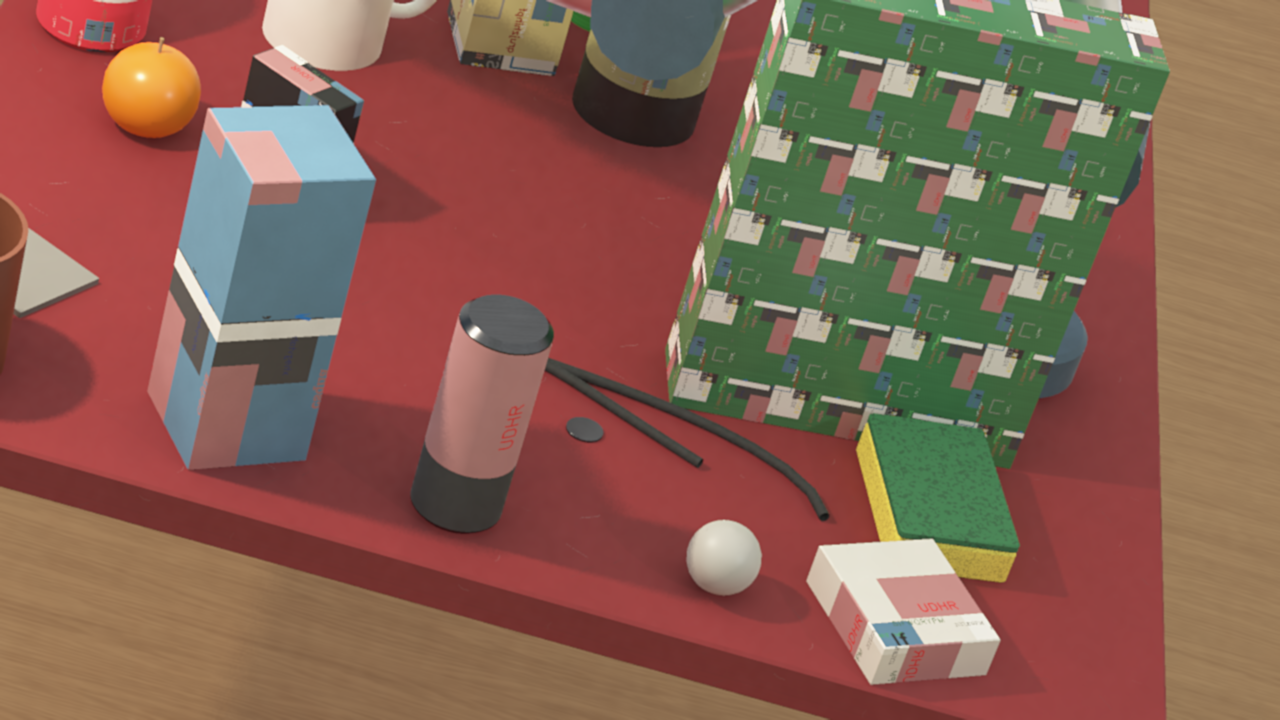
- farther from lens, the box at 902,611 or the spot at pixel 420,111: The spot at pixel 420,111.
- sensor-to-spot at pixel 279,134 distance: 1.78m.
- the spot at pixel 191,359 depth estimate: 1.83m.
- foreground pick, the can at 481,413 vs the spot at pixel 1121,236: The can at 481,413.
- direct distance the spot at pixel 1121,236–the can at 481,413: 0.68m.
